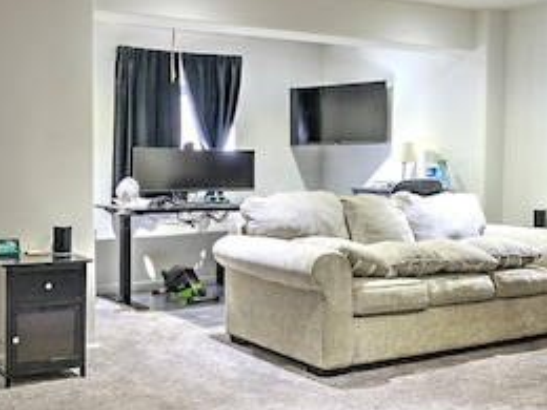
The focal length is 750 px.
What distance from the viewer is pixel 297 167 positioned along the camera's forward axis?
780 cm

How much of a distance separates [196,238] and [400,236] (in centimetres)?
239

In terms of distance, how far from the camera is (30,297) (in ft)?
12.2

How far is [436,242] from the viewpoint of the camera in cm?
486

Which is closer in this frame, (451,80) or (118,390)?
(118,390)

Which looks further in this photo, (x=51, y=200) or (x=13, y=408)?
(x=51, y=200)

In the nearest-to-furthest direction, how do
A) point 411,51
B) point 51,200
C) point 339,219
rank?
point 51,200, point 339,219, point 411,51

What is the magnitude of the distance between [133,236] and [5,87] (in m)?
2.71

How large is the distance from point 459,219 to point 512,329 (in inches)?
31.0

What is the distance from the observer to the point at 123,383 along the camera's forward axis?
385 cm

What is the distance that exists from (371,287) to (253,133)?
11.2 ft

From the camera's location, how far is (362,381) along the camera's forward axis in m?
4.10

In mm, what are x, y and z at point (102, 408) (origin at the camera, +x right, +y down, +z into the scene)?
(-803, 954, 3454)

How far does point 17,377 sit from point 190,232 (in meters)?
3.13

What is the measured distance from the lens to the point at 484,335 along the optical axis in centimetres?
491

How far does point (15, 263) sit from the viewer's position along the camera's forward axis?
3.66 metres

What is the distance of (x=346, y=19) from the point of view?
5.60 meters

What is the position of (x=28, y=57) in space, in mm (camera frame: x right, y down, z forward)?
(-1351, -815, 4001)

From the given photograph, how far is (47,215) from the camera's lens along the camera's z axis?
13.6 ft

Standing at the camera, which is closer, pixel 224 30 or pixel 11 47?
pixel 11 47

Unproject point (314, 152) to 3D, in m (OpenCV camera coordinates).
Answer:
(0.39, -0.54, 7.93)

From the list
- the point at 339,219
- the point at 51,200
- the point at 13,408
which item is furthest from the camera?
the point at 339,219

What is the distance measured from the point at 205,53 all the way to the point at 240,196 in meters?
1.40
